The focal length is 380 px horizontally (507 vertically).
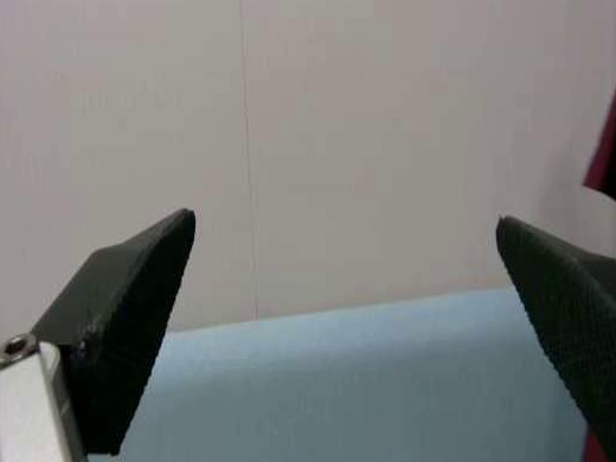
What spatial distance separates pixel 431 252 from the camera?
0.719 m

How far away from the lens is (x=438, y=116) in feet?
2.327

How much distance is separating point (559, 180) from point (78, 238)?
0.872 metres

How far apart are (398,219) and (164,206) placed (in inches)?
16.40

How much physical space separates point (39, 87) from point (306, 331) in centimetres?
50.7

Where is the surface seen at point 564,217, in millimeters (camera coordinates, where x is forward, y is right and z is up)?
(739, 498, 20)

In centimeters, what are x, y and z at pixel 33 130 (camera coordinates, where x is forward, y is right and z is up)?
(60.3, -42.9, 11.7)

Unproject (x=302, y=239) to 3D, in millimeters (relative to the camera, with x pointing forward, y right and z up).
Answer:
(695, -10, -12)

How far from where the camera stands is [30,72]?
0.600 meters

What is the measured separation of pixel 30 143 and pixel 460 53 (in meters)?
0.738

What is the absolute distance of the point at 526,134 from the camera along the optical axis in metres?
0.729

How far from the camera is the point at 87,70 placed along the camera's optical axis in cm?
61.6

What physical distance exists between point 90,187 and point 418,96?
57.4cm

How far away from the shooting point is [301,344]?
0.611 m

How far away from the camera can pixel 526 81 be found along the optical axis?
2.379 feet

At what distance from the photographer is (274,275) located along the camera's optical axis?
694 mm

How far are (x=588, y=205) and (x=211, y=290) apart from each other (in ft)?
2.403

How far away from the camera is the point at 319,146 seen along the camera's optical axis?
27.12 inches
